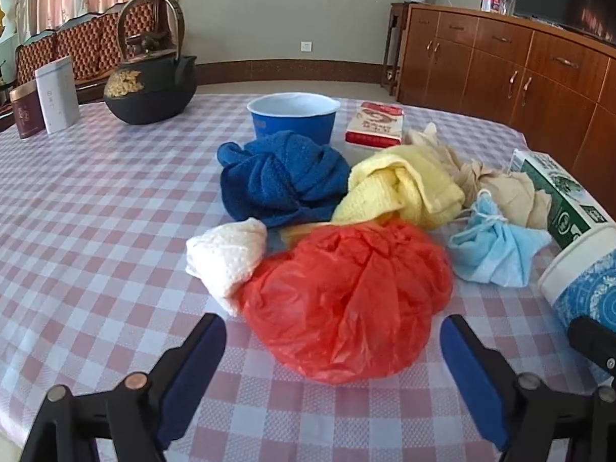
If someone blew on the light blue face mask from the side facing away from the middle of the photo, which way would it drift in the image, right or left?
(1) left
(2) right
1
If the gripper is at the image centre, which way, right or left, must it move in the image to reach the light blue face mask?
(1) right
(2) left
1
